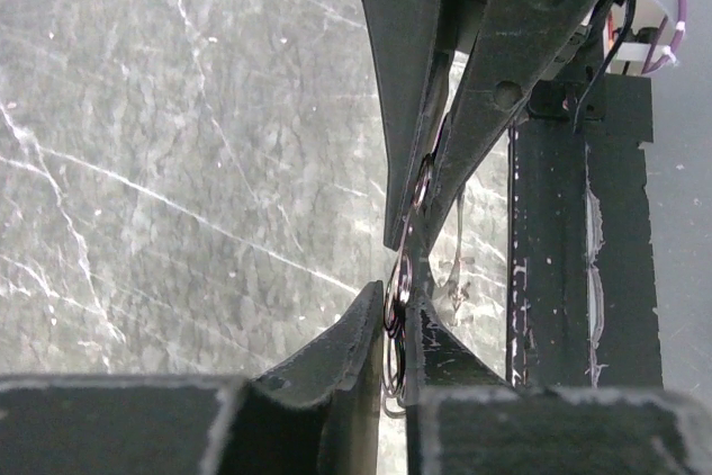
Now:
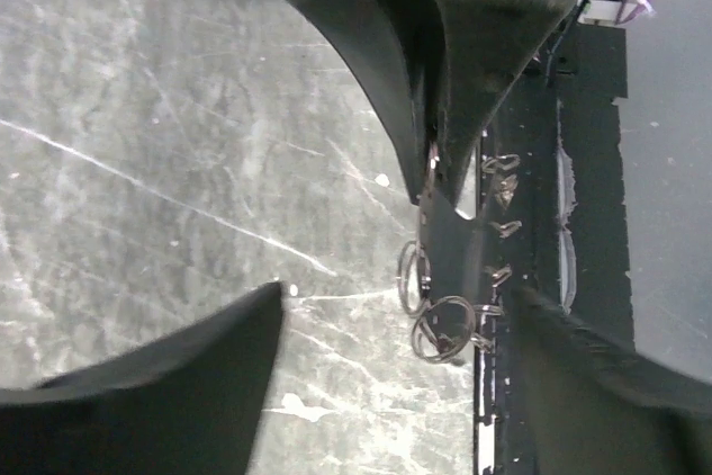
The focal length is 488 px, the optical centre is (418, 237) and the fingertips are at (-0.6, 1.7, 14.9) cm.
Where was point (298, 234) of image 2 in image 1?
[343, 268]
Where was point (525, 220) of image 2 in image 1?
[555, 257]
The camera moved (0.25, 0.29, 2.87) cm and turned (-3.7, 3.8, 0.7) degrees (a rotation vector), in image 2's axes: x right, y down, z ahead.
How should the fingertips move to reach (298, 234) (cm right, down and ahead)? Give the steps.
In image 1: (343, 268)
Lens distortion: small
Without the rotation = (343, 268) rotated by (3.7, -3.8, -0.7) degrees = (310, 238)
Shift in x = 310 - 298 = 12 px
Pixels from centre = 310 - 418 = -108 px
Depth = (focal length * move right - pixels from centre * move ahead) / shift = (488 * 0.25 - (-108) * 2.87) / 12 = (122 - (-309.96)) / 12 = 431.96 / 12 = 36.0 cm
Right of the camera = (x - centre x) * depth / focal length = (298 - 418) * 36.0 / 488 = -8.9 cm
Down from the camera = (y - centre y) * depth / focal length = (234 - 237) * 36.0 / 488 = -0.2 cm
From the fingertips = (right, down, depth) - fingertips = (-8.9, -0.2, 36.0) - (-0.6, 1.7, 14.9) = (-8.3, -1.9, 21.1) cm
Between the fingers? no
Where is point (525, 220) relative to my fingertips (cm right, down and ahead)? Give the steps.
In image 1: (555, 257)
Lens distortion: small
Without the rotation = (555, 257) rotated by (3.7, -3.8, -0.7) degrees = (521, 224)
Shift in x = 521 - 525 = -4 px, too small to triangulate
Depth by eye ~ 37.6 cm
Right of the camera = (x - centre x) * depth / focal length = (525 - 418) * 37.6 / 488 = 8.2 cm
Down from the camera = (y - centre y) * depth / focal length = (220 - 237) * 37.6 / 488 = -1.3 cm
From the fingertips = (right, down, depth) - fingertips = (8.2, -1.3, 37.6) - (-0.6, 1.7, 14.9) = (8.8, -3.0, 22.7) cm
Between the fingers? no
